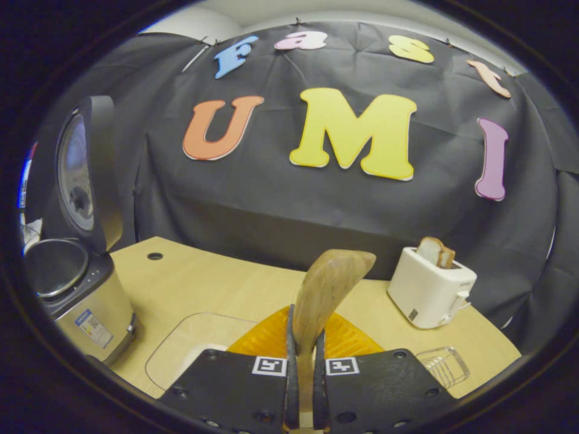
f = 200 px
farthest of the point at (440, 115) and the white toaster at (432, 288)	the point at (440, 115)
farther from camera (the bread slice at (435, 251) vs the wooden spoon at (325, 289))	the bread slice
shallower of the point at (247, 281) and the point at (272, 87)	the point at (247, 281)
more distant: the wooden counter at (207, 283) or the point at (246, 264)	the point at (246, 264)
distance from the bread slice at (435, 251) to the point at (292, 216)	406 mm
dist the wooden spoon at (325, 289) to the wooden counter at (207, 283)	431 mm
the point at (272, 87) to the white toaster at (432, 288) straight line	862 mm
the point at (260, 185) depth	611 mm
